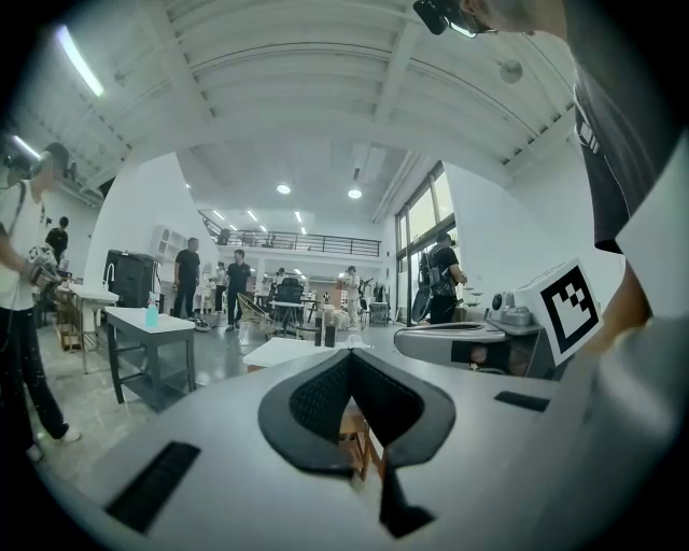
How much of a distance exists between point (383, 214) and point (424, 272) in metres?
5.304

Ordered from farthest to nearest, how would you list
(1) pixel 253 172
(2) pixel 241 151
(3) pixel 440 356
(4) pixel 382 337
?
(1) pixel 253 172
(2) pixel 241 151
(4) pixel 382 337
(3) pixel 440 356

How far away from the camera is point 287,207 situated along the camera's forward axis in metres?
6.777

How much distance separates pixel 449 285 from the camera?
1753 mm

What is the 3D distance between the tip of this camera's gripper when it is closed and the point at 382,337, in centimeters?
353.6

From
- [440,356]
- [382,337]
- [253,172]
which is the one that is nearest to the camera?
[440,356]

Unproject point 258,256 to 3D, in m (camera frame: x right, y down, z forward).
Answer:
(-3.625, -0.662, 6.189)

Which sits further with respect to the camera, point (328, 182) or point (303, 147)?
point (328, 182)

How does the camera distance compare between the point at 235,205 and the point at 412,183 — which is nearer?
the point at 412,183

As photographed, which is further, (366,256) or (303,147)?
(366,256)

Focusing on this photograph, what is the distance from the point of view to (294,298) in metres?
2.934

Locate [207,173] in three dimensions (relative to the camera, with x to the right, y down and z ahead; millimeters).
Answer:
(-5715, -4053, 4798)

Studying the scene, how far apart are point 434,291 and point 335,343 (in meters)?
1.382

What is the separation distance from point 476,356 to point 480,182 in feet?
10.576

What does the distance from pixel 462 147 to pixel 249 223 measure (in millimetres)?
8245

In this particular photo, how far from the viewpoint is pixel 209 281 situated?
3994 mm

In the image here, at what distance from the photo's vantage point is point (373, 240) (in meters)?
6.961

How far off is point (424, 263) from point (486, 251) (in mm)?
1138

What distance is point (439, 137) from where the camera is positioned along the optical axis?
1311mm

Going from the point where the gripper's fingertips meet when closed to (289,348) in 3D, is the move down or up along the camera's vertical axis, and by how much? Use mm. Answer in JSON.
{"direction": "down", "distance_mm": 382}

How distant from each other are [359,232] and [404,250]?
239.0cm

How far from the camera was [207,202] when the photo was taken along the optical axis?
236.15 inches

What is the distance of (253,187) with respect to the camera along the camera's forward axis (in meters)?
5.966

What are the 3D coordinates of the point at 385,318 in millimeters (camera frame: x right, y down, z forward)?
(1247, 1462, 5058)

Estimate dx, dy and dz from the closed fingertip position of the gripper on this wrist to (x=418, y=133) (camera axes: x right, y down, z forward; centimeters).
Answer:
(73.3, -150.7, 120.3)

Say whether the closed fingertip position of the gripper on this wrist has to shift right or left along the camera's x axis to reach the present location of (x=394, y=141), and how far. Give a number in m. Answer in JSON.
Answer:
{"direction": "right", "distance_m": 0.487}

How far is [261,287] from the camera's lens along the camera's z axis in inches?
233.75
